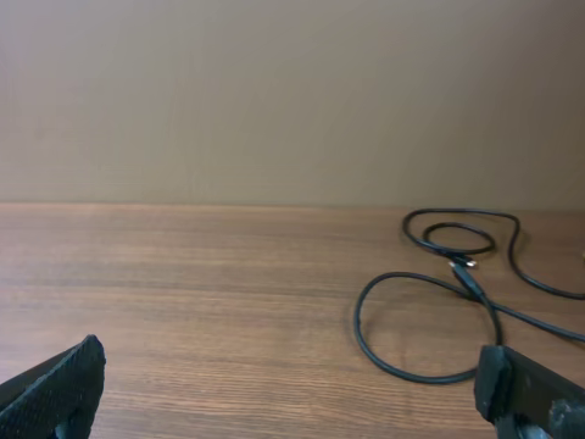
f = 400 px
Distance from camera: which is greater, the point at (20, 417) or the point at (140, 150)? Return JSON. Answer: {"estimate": "point at (140, 150)"}
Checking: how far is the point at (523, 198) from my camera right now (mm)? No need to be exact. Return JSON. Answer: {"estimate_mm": 598}
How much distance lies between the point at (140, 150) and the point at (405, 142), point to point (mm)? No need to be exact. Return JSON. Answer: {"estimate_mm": 406}
